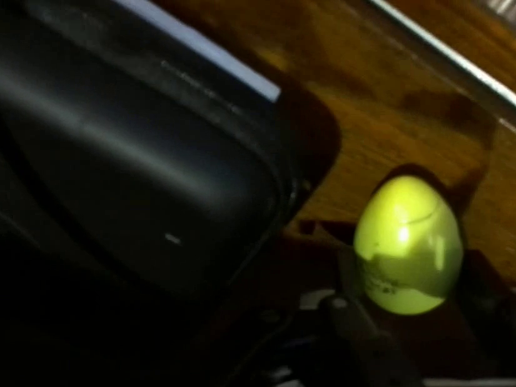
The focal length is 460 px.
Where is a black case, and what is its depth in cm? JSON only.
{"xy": [107, 152], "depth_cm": 9.6}
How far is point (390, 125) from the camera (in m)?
0.153
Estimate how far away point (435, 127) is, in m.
0.150
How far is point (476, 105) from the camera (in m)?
0.143
